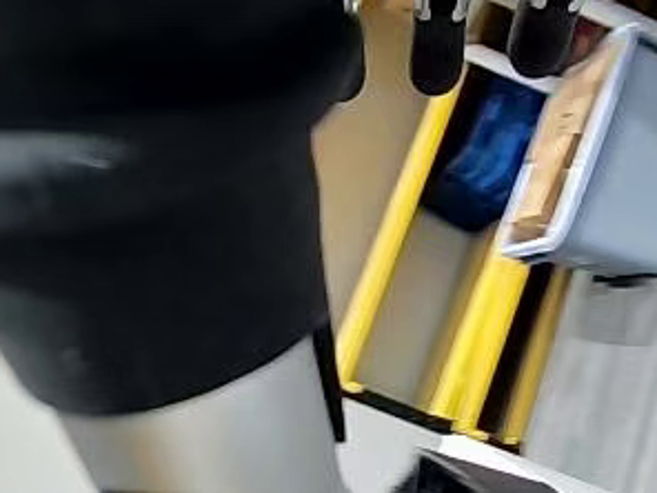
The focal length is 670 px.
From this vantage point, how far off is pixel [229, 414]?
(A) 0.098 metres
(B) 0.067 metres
(B)
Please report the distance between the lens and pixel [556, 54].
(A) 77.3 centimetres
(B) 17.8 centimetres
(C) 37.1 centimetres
(B)
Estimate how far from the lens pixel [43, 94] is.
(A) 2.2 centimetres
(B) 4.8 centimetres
(B)
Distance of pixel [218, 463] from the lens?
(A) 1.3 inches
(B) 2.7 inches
(B)
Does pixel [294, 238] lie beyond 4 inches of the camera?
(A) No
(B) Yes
(A)
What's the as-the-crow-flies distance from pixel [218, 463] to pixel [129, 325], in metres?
0.018 metres
